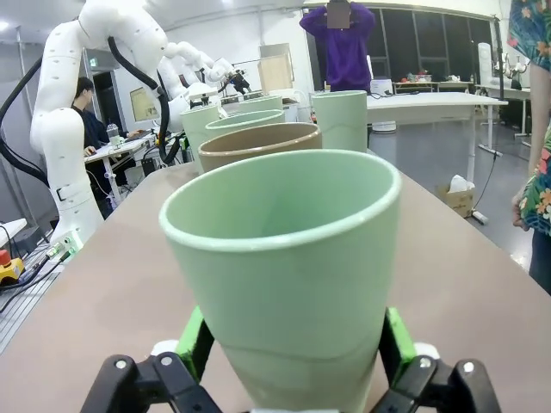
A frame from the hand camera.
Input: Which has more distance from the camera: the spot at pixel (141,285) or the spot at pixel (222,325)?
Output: the spot at pixel (141,285)
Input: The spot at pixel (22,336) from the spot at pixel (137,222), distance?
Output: around 308 mm
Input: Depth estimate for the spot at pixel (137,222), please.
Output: around 540 mm
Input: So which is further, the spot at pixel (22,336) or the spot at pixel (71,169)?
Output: the spot at pixel (71,169)
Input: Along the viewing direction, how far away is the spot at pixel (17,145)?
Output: around 3106 mm
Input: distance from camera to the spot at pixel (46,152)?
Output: around 604 mm
